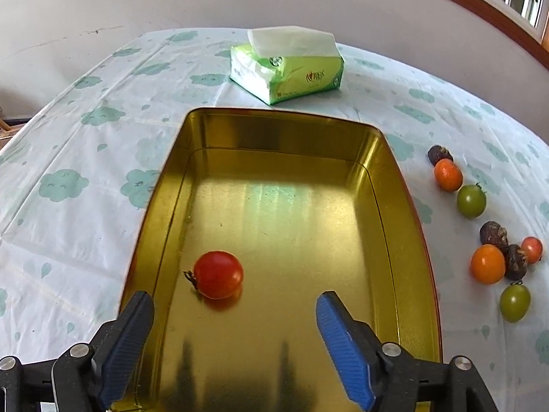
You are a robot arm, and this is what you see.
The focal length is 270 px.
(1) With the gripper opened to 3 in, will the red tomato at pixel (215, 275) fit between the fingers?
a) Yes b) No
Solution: a
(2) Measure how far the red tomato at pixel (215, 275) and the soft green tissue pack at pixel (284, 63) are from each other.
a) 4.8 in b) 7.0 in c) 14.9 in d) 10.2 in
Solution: d
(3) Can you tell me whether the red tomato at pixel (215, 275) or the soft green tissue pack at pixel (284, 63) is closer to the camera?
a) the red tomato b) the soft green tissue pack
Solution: a
